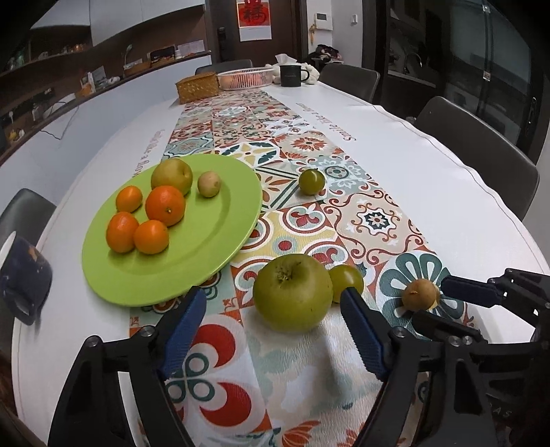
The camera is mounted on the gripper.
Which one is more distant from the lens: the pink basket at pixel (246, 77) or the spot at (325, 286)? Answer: the pink basket at pixel (246, 77)
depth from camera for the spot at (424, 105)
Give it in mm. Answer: 1565 millimetres
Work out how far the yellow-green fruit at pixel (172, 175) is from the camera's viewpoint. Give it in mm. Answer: 200 millimetres
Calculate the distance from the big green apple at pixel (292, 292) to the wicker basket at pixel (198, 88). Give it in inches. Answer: 32.7 inches
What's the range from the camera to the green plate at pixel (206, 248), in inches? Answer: 6.7 inches
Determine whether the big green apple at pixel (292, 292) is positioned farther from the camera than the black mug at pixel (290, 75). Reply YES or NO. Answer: NO
